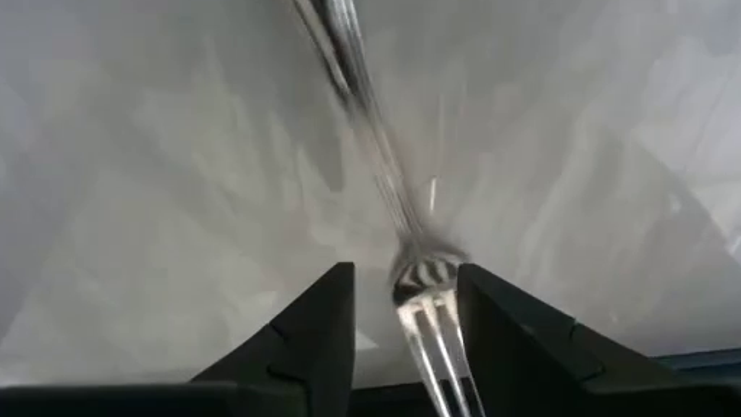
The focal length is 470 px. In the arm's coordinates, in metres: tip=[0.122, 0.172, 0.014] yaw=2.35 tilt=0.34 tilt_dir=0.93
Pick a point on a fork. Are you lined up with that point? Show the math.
Fork: at (375, 146)
Spot straight below the gripper: (411, 223)
Gap right in the picture ≈ -0.009 m
Gap up in the picture ≈ 0.025 m
Picture right, in the arm's axes = (cos(yaw), sin(yaw)) = (cos(2.35), sin(2.35)) = (-0.703, 0.711)
Picture up, in the arm's axes = (-sin(yaw), cos(yaw)) = (-0.711, -0.703)
Move = gap right × picture right + gap up × picture up = -0.009 × (-0.703, 0.711) + 0.025 × (-0.711, -0.703) = (-0.011, -0.024) m
New position = tip + move = (0.122, 0.172) + (-0.011, -0.024) = (0.111, 0.148) m
Length of the move = √((-0.011)² + (-0.024)²) = 0.026 m
Lined up (within 0.02 m)? 0.026 ≥ 0.02, so no
